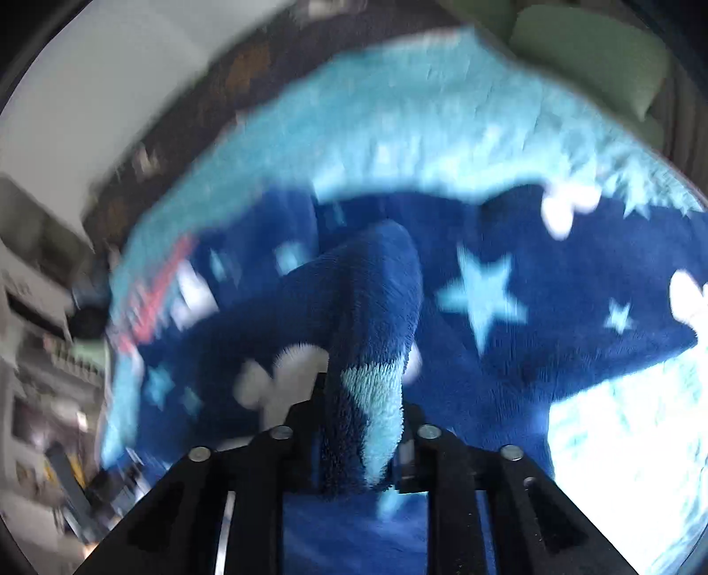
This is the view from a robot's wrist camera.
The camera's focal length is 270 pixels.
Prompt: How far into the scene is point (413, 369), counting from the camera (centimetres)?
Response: about 13.6 centimetres

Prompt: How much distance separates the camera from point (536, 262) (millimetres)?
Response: about 137 millimetres

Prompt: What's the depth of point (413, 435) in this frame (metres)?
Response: about 0.083 metres

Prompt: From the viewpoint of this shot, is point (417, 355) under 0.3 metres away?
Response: yes

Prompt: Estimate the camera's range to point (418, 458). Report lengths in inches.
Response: about 3.0 inches

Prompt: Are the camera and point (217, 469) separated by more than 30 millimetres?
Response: yes

